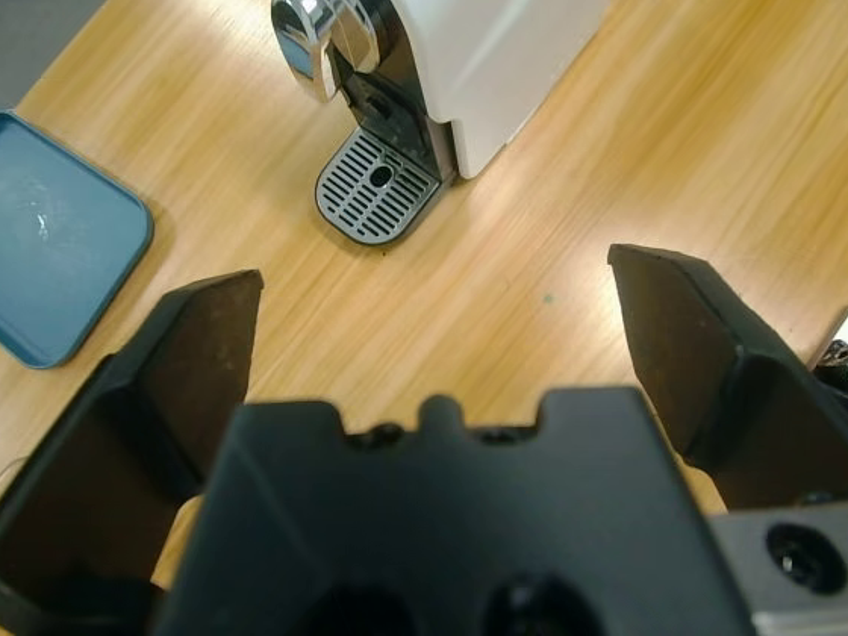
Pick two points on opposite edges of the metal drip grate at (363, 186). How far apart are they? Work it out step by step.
Physical size ≈ 8.4 cm
Endpoints: (329, 162), (413, 222)
Apparent size = √((413 − 329)² + (222 − 162)²) = 103 px
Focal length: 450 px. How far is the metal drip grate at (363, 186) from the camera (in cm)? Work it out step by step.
Distance = focal length × physical size / apparent size = 450 × 8.4 / 103 = 36.7 cm
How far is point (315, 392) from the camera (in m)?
0.352
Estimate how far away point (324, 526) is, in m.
0.046
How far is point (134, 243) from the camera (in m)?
0.389
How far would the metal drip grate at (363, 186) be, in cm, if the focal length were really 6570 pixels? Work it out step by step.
Distance = focal length × physical size / apparent size = 6570 × 8.4 / 103 = 535.8 cm
